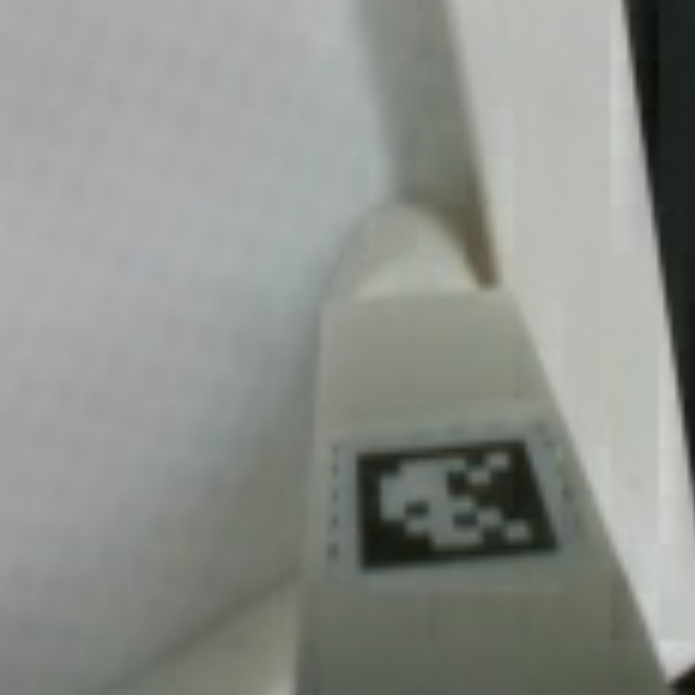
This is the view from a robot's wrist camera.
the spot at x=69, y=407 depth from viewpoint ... 19.5 cm
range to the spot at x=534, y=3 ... 15.7 cm
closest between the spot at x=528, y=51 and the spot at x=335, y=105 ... The spot at x=528, y=51
